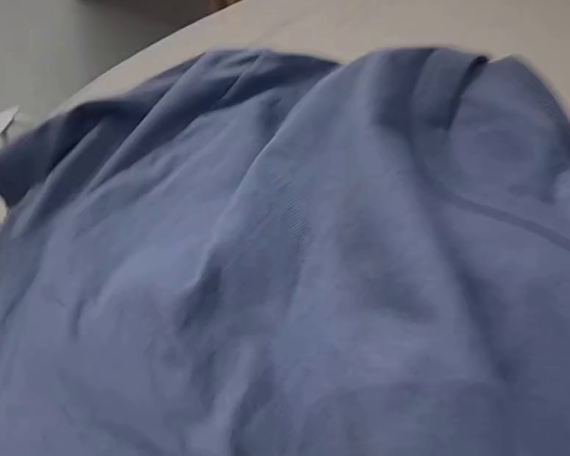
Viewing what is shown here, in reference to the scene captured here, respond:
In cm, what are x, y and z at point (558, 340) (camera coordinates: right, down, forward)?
(10.2, 4.0, 12.9)

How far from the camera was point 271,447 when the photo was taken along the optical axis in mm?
138

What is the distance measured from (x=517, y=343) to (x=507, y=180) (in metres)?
0.087

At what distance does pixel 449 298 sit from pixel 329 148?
0.110 metres

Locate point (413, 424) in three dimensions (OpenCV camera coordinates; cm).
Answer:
(3.8, 6.0, 11.4)

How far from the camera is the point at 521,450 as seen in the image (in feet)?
0.342

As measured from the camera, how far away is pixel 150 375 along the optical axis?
0.601 feet

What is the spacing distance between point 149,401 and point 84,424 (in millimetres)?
44

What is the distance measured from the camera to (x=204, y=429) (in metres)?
0.155

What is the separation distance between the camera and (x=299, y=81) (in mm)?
303

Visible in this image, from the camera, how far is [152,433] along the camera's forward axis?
0.164 metres

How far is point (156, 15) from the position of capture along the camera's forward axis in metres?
1.720

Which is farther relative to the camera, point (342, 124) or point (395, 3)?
point (395, 3)

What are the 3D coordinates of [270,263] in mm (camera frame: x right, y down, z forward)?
(-7, 16, 196)

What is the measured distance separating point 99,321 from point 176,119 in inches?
6.35

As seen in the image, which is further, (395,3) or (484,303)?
(395,3)

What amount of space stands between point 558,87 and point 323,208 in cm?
18.9

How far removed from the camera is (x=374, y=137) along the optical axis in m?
0.204

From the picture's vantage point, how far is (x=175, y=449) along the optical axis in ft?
0.507

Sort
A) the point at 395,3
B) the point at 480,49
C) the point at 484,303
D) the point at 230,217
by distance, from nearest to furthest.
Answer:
the point at 484,303 → the point at 230,217 → the point at 480,49 → the point at 395,3

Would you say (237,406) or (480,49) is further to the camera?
(480,49)

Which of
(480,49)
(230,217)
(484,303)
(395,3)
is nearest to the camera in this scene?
(484,303)

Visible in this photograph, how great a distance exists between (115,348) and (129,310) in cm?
2.0
